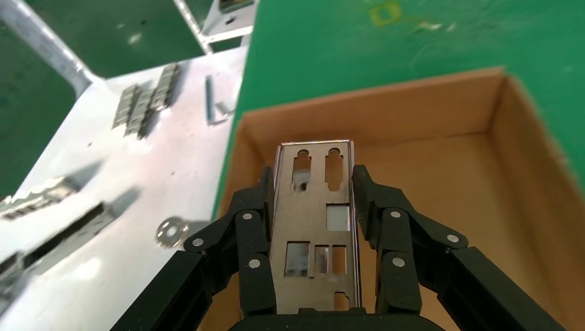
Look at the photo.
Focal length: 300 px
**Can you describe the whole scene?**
A black two-fingered gripper holds a slim metal piece with several cutouts above an open cardboard box. The box sits on a green surface, and to the left a white surface holds more metal parts.

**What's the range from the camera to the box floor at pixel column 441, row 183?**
Relative to the camera, the box floor at pixel column 441, row 183 sits at a depth of 20.3 cm.

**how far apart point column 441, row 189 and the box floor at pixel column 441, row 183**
The Euclidean distance from point column 441, row 189 to the box floor at pixel column 441, row 183 measures 0.5 cm.

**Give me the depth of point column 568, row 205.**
Seen from the camera, point column 568, row 205 lies at a depth of 14.1 cm.

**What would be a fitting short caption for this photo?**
Gripper holding a metal plate over a cardboard box

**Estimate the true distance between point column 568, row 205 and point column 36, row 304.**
Measured point to point, point column 568, row 205 and point column 36, row 304 are 55.0 cm apart.

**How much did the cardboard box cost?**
The photo can't show that.

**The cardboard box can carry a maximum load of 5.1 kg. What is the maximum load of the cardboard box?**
5.1 kg

